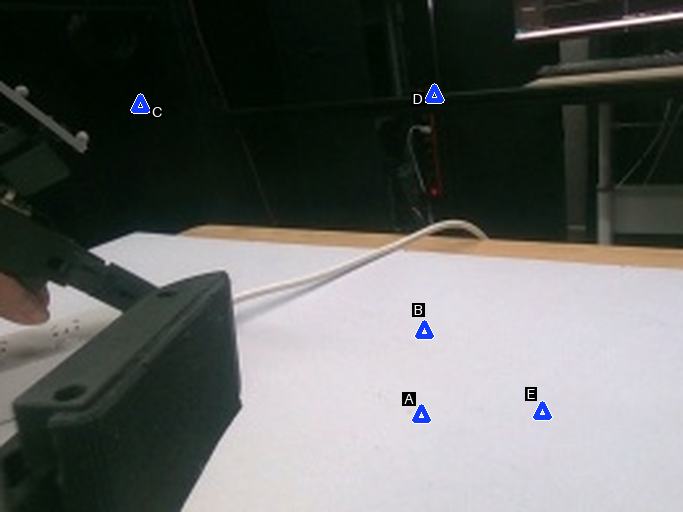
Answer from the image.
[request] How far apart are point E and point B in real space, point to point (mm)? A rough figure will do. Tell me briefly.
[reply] 119 millimeters or so.
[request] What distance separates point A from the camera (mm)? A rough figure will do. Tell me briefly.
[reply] Depth: 296 millimeters.
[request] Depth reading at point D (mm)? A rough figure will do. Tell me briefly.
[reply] Somewhere near 2279 millimeters.
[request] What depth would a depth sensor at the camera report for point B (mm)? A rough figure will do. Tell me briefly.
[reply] Maybe 383 millimeters.
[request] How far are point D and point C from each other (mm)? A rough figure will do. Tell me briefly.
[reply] They're about 1144 millimeters apart.
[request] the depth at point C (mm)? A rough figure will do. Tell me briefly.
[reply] Roughly 1646 millimeters.
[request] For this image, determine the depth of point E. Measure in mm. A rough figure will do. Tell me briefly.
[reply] 276 millimeters or so.
